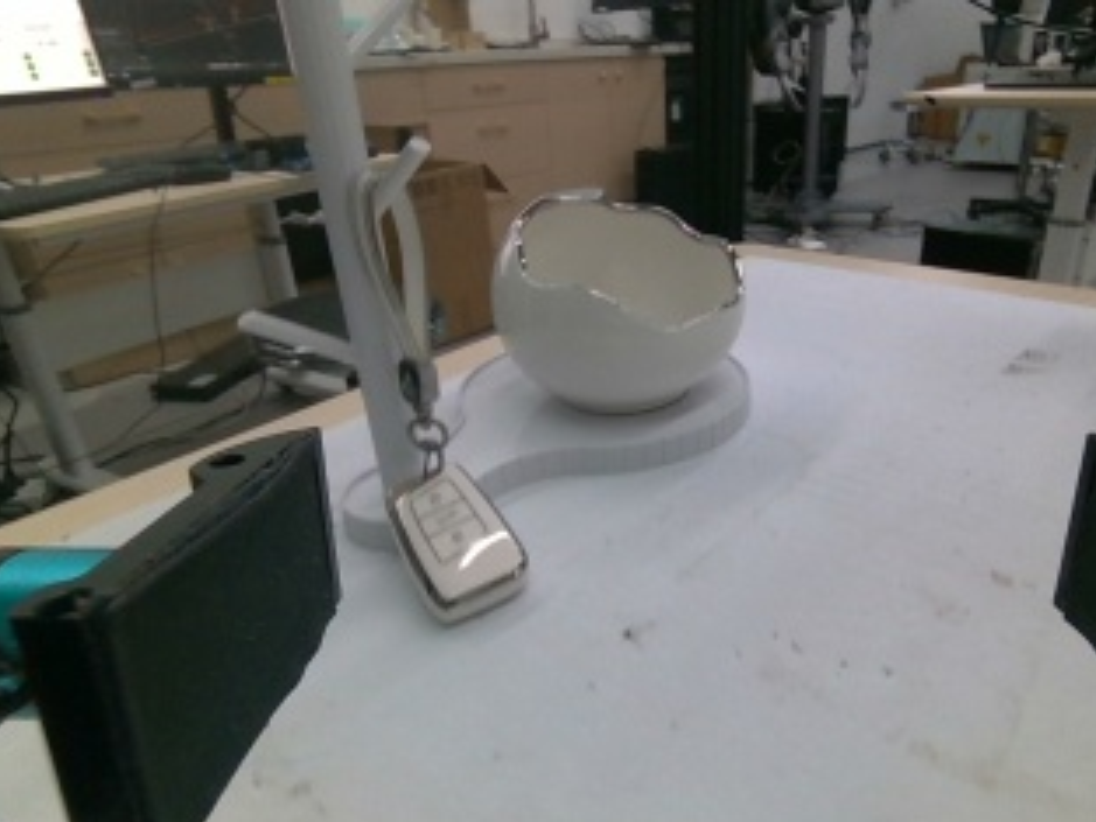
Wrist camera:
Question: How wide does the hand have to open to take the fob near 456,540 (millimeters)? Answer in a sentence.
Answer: In reality, the fob near 456,540 is 39 mm wide.

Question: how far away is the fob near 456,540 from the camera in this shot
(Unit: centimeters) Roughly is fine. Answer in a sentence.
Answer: The fob near 456,540 has a depth from the camera of 30 cm.

